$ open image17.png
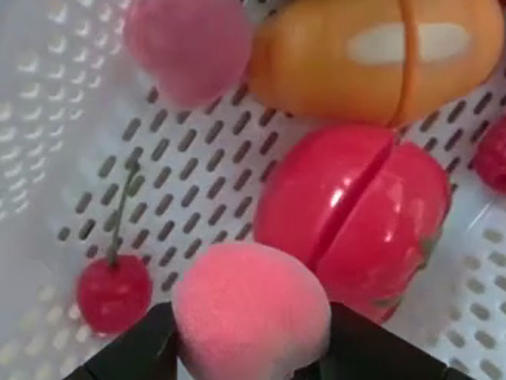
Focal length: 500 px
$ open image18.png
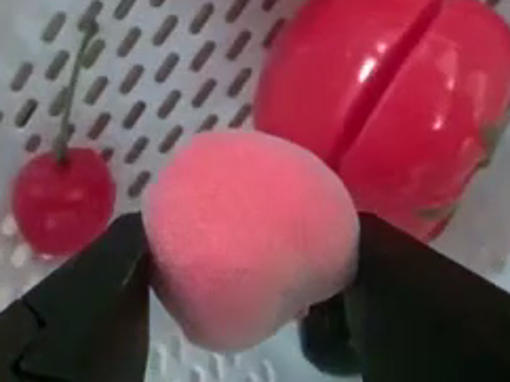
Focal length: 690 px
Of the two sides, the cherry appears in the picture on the left.
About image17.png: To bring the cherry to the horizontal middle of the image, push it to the right.
